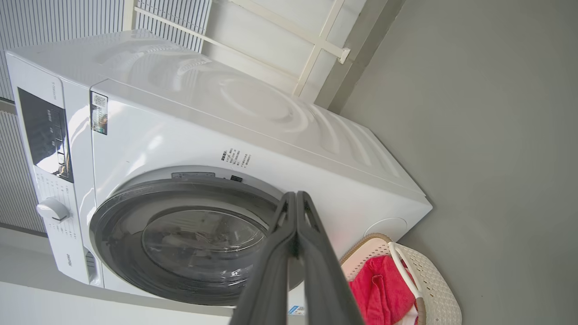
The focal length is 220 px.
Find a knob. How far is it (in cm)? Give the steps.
Pixel: (51, 210)
Endpoints: (43, 201), (62, 219)
Size in pixels = √((62 − 43)² + (219 − 201)²) = 26 px
Real size ≈ 5.2 cm
Distance = focal length × real size / size in pixels = 220 × 5.2 / 26 = 44.0 cm
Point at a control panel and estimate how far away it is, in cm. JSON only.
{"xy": [43, 130], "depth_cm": 35.9}
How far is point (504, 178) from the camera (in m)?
0.426
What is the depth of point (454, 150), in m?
0.548
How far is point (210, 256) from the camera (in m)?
0.614
